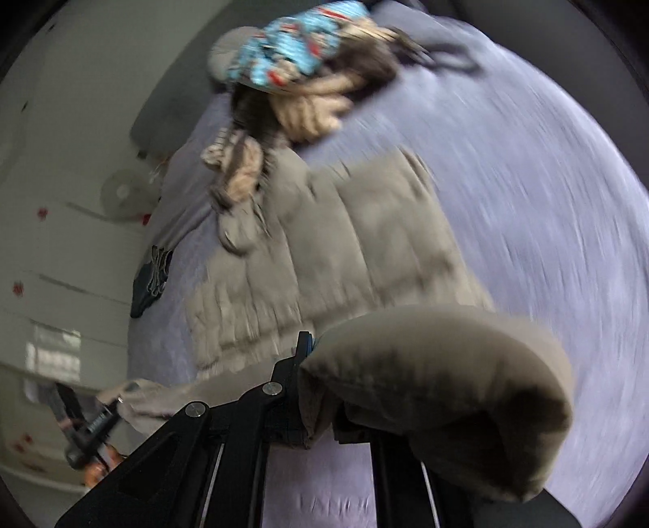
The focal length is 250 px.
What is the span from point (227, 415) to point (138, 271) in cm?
124.3

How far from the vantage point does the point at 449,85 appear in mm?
264

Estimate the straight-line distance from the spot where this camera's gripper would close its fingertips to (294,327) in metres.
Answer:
0.175

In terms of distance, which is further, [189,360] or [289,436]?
[189,360]

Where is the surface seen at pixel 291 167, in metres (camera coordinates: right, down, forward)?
(-0.040, -0.160, 0.345)

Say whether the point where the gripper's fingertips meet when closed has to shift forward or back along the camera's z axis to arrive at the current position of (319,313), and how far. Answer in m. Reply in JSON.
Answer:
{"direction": "forward", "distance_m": 0.152}

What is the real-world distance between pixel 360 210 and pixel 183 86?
1.530 m

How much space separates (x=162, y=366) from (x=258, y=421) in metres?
0.730

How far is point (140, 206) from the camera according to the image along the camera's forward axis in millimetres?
1614

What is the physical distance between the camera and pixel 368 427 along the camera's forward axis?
0.067m

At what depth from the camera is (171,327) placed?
61.2 cm

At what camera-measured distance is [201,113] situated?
1.181m

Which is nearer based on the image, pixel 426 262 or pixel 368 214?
pixel 426 262

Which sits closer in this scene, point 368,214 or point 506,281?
point 506,281

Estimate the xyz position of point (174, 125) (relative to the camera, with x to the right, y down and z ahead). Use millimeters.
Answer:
(-922, -961, 1181)

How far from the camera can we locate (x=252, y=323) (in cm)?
35.3

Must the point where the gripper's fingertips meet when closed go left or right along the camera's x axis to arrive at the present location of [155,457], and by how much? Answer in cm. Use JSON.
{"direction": "left", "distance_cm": 4.7}

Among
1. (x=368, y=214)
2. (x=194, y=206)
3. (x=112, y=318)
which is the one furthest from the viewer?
(x=112, y=318)

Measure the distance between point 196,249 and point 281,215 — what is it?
0.406 metres

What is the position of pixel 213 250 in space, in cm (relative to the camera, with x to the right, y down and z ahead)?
(-25.3, -6.3, 56.3)

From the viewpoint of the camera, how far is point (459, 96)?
249 mm

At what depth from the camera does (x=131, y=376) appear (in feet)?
2.720

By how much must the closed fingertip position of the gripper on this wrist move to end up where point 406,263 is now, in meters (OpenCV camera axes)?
(0.081, -0.049, 0.098)

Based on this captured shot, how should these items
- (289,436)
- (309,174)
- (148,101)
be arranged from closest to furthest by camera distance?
1. (289,436)
2. (309,174)
3. (148,101)

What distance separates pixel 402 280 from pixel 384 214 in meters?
0.076

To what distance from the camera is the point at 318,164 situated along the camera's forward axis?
0.409 meters

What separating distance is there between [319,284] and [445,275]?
14.4 centimetres
